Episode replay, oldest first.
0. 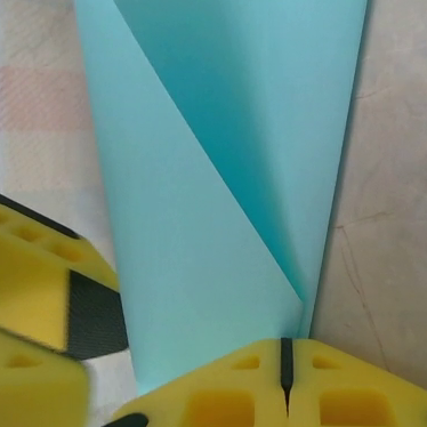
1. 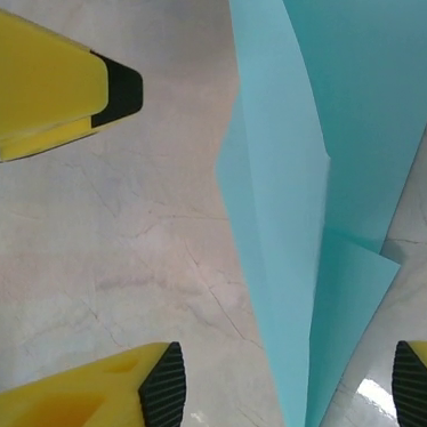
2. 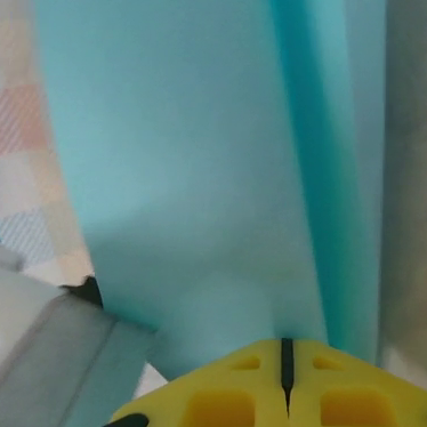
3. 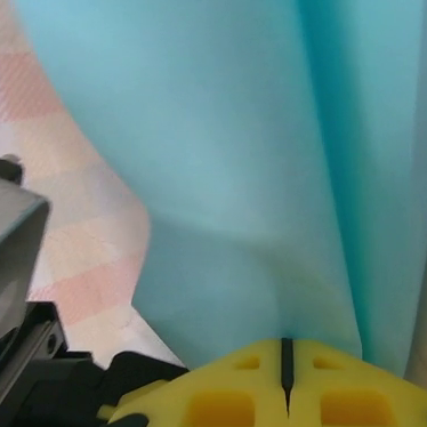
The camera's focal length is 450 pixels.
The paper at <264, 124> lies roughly 4.9 centimetres from the fingertips.
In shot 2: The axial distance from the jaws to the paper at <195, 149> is 1.2 centimetres.
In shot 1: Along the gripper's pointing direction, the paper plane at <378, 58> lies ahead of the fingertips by 9.9 centimetres.
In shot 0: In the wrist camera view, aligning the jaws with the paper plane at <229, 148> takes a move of 1.4 centimetres left and 3.7 centimetres up.
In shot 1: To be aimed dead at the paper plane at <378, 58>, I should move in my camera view up.
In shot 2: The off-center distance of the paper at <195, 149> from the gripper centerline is 1.8 centimetres left.
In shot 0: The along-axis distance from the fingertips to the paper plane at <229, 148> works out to 2.9 centimetres.
